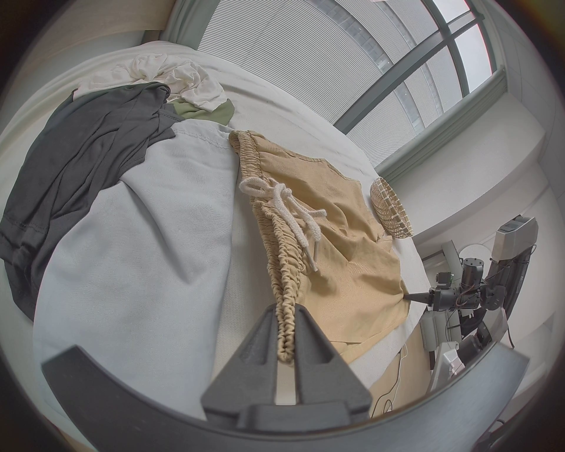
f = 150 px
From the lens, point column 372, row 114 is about 1065 mm away.
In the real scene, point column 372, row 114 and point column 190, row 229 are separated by 1661 mm, point to point.
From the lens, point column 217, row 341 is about 113 mm away.
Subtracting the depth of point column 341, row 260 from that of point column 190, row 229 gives -94 mm.
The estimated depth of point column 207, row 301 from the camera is 115 mm.
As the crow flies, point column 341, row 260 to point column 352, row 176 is 476 mm.
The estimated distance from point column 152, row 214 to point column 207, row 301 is 90 mm.
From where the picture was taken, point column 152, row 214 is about 109 mm away.
